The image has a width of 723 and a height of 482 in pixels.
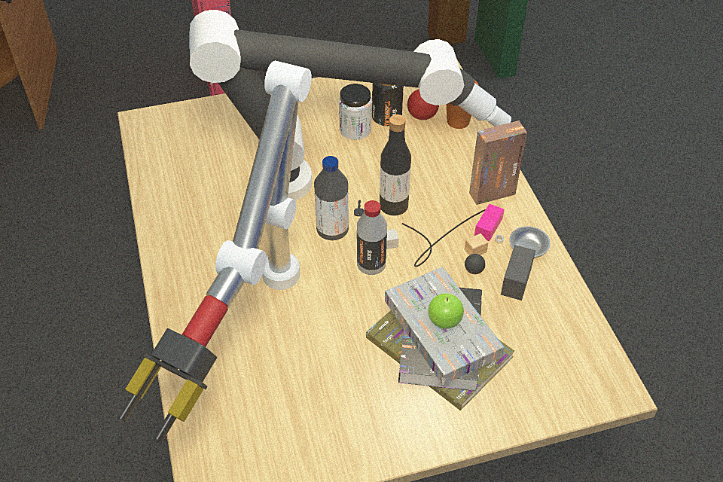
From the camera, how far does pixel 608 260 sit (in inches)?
101.35

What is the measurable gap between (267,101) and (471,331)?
0.579 m

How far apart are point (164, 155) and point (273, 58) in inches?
17.61

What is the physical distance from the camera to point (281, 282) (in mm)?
1650

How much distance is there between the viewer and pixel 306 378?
154.3cm

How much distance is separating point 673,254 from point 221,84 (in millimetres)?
1562

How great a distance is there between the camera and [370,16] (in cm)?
337.3

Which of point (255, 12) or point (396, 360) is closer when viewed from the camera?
point (396, 360)

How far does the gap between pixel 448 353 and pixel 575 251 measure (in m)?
1.229

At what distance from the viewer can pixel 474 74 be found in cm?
314.1

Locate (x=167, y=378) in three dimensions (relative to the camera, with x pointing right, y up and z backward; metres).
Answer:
(-0.340, -0.241, -1.542)

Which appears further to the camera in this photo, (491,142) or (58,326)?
(58,326)

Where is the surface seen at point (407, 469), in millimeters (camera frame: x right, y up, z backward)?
(74, -371, -1429)

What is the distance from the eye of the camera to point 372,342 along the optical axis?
159.2 centimetres

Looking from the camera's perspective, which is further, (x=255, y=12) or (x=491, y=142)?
(x=255, y=12)

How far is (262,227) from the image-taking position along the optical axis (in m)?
1.365

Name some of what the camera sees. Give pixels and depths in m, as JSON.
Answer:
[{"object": "block", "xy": [489, 221], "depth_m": 1.748}]

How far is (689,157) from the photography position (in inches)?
112.65
